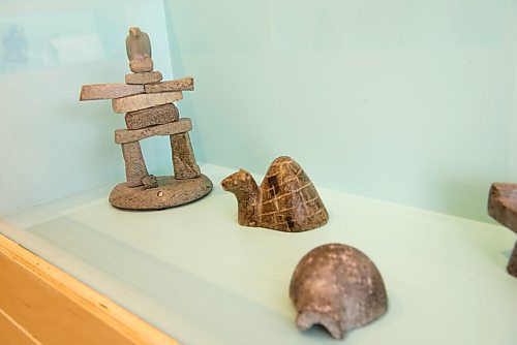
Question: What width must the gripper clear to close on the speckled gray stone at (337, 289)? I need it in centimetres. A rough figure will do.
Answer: 10 centimetres

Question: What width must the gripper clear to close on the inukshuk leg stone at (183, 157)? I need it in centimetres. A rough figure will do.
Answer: 3 centimetres

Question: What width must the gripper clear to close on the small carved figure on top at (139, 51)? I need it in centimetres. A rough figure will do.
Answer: 3 centimetres

